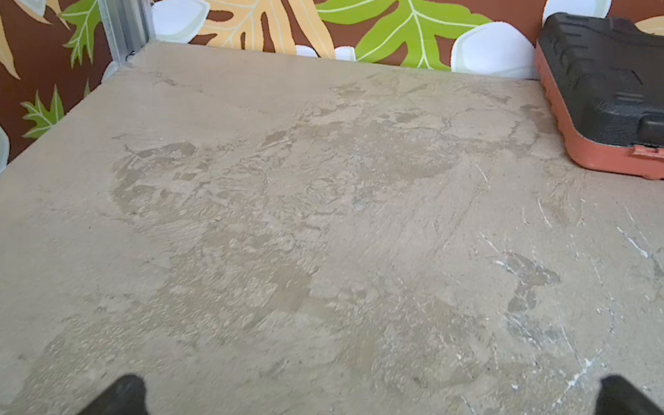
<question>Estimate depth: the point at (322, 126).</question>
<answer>14.7 in.</answer>
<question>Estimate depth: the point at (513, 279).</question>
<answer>10.4 in.</answer>
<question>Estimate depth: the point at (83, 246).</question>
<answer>11.1 in.</answer>
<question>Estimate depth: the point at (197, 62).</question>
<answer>17.7 in.</answer>
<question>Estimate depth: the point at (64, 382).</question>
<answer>8.9 in.</answer>
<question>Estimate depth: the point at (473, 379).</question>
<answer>8.8 in.</answer>
